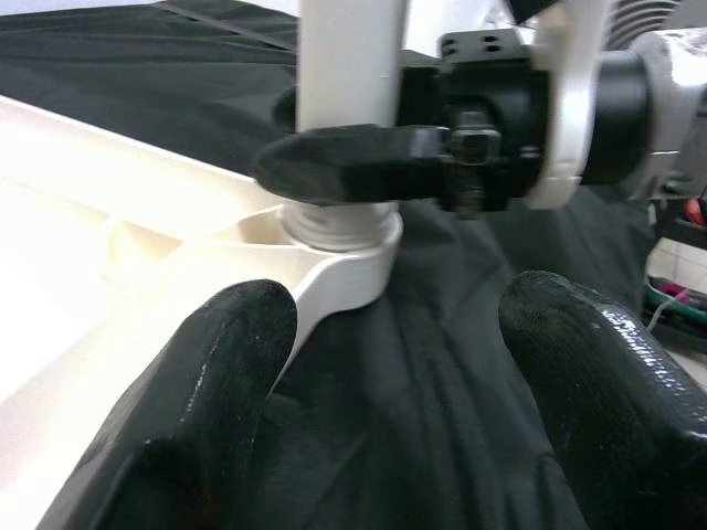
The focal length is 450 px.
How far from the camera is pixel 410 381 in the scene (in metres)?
0.185

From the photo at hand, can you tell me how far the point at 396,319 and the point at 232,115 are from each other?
22.8 centimetres

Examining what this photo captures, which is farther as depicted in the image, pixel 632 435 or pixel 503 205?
pixel 503 205

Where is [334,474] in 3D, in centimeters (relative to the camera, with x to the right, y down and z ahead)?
(-0.9, 7.2, 15.3)

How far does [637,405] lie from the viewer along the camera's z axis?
2.32 inches

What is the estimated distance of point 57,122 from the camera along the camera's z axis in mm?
232

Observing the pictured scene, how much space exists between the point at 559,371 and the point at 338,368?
120mm

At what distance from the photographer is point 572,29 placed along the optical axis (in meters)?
0.125

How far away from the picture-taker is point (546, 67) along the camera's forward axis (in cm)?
13.6

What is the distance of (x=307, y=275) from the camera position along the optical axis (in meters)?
0.177

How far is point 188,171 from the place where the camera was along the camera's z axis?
0.718ft

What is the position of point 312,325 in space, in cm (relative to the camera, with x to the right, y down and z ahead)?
(-2.0, 2.6, 19.1)

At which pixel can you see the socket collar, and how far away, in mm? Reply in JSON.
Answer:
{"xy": [336, 237], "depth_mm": 186}

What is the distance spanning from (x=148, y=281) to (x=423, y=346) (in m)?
0.116

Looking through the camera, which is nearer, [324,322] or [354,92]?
[354,92]

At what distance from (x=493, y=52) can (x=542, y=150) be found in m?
0.036

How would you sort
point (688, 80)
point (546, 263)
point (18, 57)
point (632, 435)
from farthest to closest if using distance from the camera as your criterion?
point (18, 57)
point (546, 263)
point (688, 80)
point (632, 435)

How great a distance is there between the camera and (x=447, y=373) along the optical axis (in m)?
0.191
